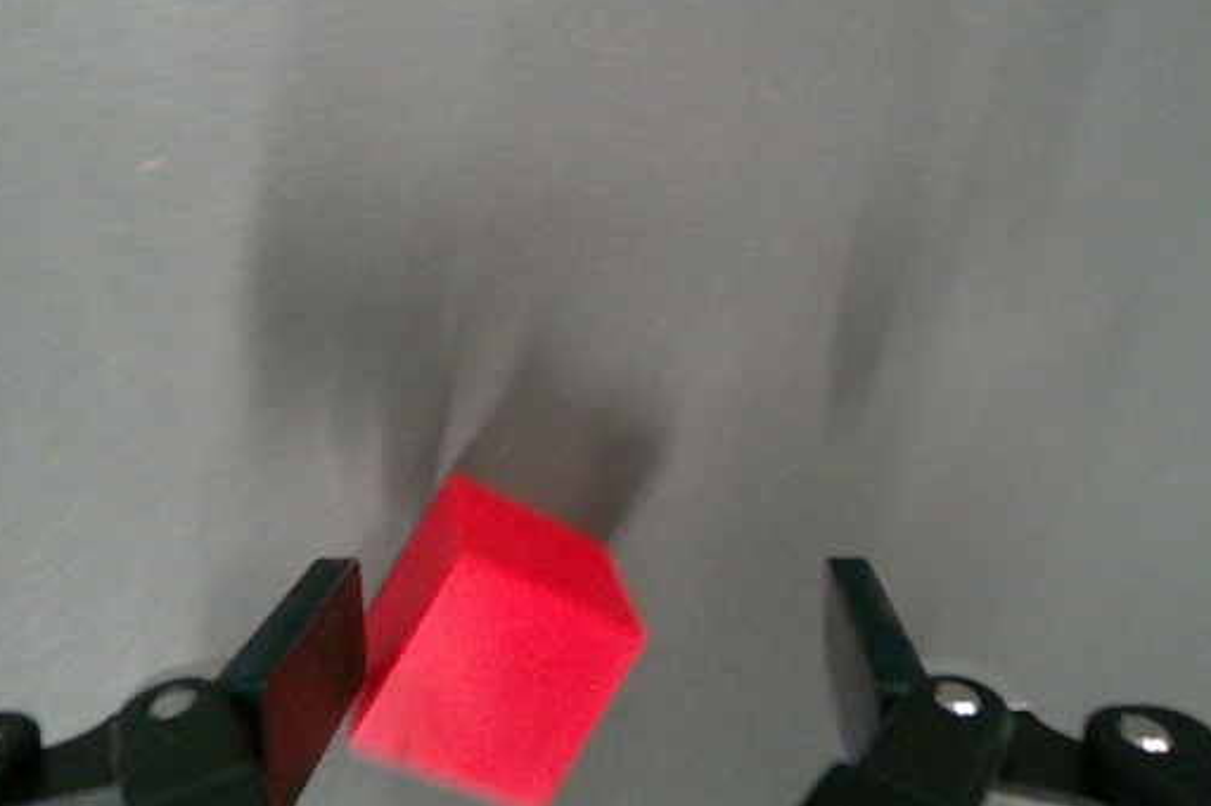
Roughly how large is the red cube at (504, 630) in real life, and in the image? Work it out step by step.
Physical size ≈ 4.7 cm
Opposite edges: (430, 780), (558, 523)
Size in pixels = sqrt((558 - 430)^2 + (780 - 523)^2) = 287 px
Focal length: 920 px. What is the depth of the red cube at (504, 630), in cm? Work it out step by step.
Depth = focal length * physical size / size in pixels = 920 * 4.7 / 287 = 15.1 cm
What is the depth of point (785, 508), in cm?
18.7
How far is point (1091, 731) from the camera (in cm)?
10.2
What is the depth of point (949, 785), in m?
0.092
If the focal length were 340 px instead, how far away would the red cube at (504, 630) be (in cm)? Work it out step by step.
Depth = focal length * physical size / size in pixels = 340 * 4.7 / 287 = 5.6 cm
